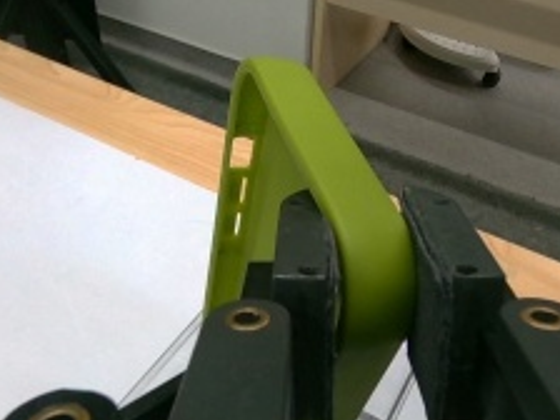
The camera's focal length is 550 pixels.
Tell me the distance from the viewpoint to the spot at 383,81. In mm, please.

1798 millimetres.

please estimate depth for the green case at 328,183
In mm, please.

96 millimetres.

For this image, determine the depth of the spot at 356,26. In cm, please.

170.7 centimetres.

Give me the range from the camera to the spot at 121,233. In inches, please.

15.5 inches.

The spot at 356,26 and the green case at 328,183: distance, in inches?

68.1 inches.

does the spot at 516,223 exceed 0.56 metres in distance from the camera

Yes.

